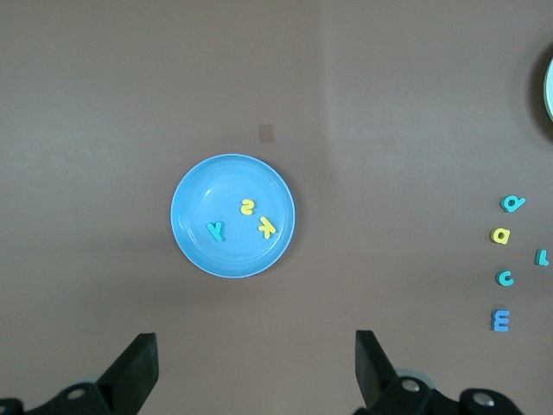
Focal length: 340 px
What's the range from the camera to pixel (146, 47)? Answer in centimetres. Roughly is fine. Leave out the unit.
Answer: 53
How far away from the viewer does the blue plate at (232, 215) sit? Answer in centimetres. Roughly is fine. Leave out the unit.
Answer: 55
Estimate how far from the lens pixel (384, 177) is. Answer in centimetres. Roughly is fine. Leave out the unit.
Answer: 54
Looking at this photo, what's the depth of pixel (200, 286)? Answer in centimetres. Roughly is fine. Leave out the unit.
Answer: 57
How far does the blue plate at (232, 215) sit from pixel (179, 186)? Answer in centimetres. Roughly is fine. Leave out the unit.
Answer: 10
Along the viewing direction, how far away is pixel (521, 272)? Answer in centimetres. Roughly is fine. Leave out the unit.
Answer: 55
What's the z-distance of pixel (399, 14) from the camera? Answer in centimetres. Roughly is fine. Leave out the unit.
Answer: 52
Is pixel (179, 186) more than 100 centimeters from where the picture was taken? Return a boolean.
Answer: false
